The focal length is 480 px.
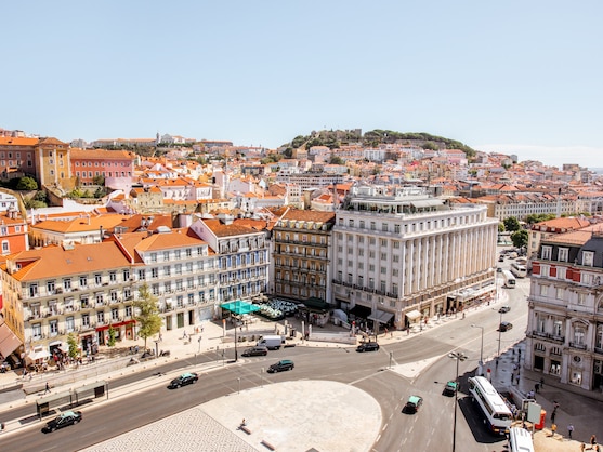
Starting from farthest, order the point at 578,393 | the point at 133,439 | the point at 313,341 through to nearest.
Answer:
the point at 313,341
the point at 578,393
the point at 133,439

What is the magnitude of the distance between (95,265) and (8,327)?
12045 mm

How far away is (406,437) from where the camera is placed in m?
38.7

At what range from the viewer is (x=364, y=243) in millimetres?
70636

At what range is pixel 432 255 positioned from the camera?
7189cm

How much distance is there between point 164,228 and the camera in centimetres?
6943

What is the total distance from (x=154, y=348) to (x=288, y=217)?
30868mm

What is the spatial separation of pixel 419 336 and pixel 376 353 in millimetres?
9165

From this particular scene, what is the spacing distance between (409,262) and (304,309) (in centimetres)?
1649

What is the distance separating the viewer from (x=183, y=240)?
66.9 meters

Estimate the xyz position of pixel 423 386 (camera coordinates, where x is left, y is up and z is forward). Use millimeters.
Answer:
(-12227, -16080, 48207)

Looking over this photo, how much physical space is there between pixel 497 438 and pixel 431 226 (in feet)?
122

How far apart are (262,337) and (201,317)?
1236 cm

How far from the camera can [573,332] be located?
48.3 m

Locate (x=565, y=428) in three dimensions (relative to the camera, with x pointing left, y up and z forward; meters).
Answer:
(-22.13, -17.01, 40.34)

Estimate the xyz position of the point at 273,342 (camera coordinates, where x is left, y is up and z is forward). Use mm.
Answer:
(3426, -14200, 58891)

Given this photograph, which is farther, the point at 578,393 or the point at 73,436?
the point at 578,393

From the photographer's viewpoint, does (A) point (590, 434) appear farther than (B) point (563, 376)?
No

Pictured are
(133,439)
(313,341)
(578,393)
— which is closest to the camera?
(133,439)

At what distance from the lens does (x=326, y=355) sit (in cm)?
5698

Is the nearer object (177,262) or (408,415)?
(408,415)

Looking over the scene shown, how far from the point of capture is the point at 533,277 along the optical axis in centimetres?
5173

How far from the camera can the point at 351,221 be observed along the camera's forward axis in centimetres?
7252
